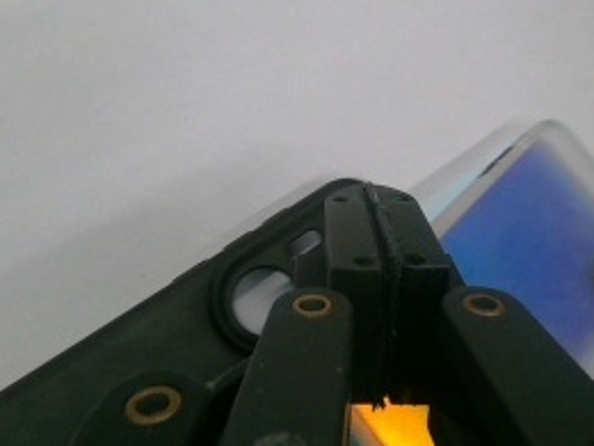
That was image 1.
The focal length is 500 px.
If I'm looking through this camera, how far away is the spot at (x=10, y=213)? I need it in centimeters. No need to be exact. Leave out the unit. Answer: 13
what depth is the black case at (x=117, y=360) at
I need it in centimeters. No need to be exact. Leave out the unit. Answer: 11
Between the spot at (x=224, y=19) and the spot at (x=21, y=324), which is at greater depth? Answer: spot at (x=224, y=19)
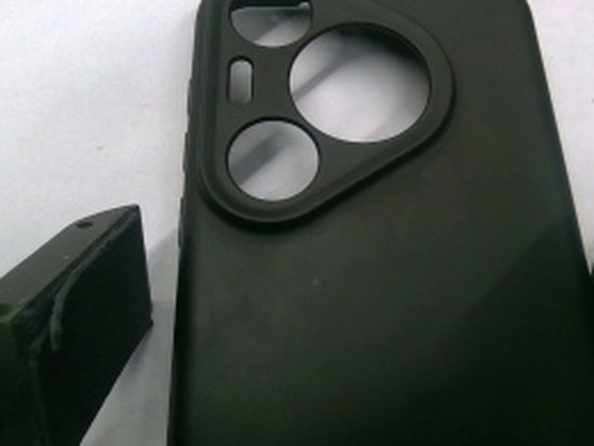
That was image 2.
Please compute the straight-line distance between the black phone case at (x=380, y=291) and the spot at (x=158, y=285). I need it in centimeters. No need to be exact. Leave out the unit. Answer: 5
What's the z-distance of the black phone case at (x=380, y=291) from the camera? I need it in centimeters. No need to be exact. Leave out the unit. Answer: 9
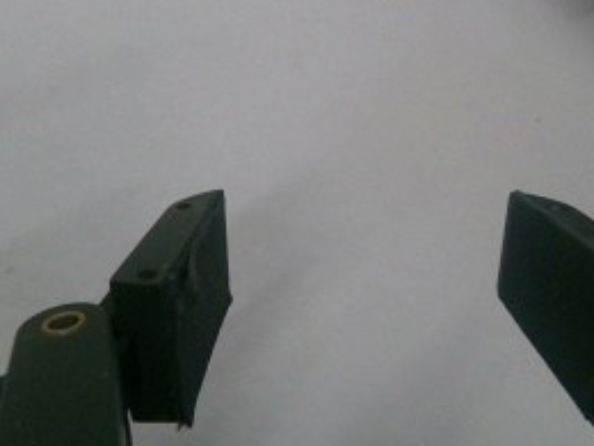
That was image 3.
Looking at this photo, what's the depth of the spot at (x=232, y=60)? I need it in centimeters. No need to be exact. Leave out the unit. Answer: 19
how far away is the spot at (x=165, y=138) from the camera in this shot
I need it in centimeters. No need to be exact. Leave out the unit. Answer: 17
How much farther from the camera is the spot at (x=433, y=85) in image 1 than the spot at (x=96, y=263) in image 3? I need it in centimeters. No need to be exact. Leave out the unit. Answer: 4
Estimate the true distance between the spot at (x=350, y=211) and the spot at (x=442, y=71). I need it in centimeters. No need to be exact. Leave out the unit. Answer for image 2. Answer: 4
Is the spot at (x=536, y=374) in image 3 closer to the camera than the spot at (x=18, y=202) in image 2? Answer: no
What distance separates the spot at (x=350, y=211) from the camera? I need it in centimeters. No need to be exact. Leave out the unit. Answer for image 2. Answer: 10
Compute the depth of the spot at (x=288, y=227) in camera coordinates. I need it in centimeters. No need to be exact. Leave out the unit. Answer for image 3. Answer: 17
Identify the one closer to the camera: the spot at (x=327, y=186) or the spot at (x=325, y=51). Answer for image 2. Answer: spot at (x=327, y=186)
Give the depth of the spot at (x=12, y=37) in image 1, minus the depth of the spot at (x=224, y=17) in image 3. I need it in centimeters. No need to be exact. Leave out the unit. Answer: -6
